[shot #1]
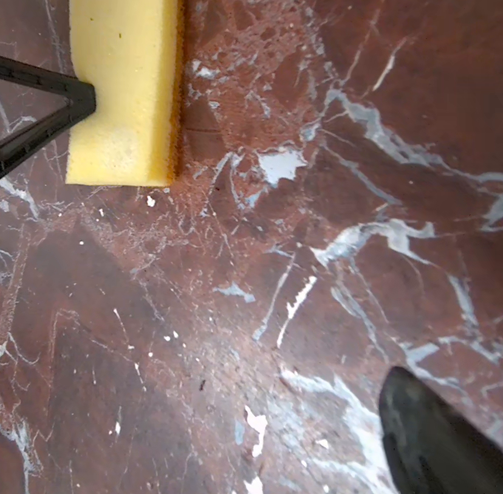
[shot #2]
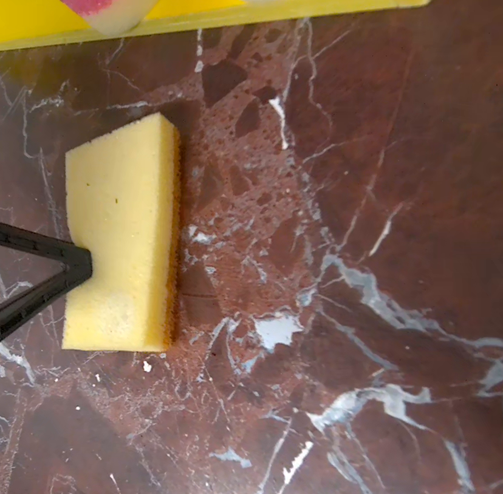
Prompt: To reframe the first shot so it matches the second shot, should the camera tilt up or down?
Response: up

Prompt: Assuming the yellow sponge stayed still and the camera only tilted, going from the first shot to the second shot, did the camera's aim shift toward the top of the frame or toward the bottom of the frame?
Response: toward the top of the frame

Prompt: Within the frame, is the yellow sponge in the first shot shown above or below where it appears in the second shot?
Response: above

